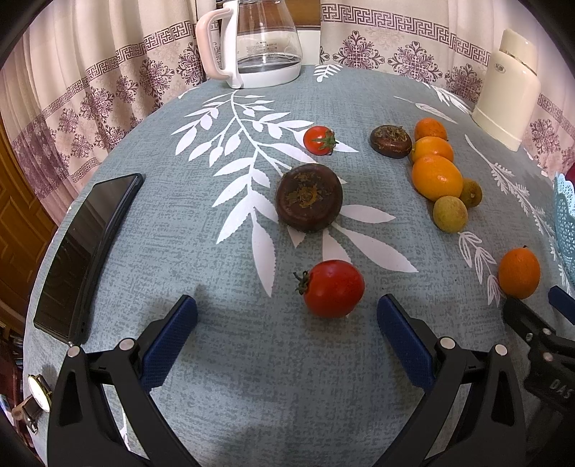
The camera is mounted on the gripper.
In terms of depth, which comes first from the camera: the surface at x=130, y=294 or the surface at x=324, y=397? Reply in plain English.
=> The surface at x=324, y=397 is nearer the lens.
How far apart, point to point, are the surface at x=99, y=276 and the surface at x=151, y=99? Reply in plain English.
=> About 64.6 centimetres.
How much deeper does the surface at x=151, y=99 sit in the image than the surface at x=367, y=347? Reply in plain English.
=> It's 39.7 centimetres deeper.
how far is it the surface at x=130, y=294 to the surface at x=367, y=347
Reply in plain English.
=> They're about 14.1 centimetres apart.
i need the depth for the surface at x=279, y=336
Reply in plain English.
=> Looks like 10.0 centimetres.
